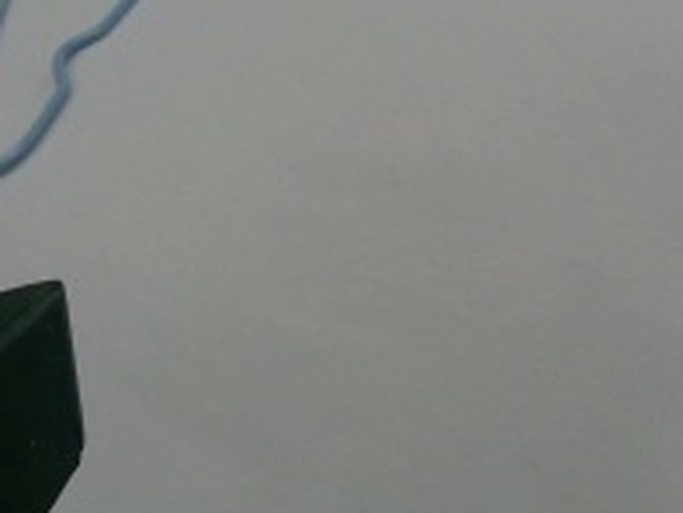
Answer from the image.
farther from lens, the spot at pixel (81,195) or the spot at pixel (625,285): the spot at pixel (81,195)
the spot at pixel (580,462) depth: 201 mm
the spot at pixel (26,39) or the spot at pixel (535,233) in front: the spot at pixel (535,233)
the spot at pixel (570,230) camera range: 244 mm
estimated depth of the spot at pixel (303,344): 230 mm
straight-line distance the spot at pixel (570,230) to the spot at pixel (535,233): 12 mm
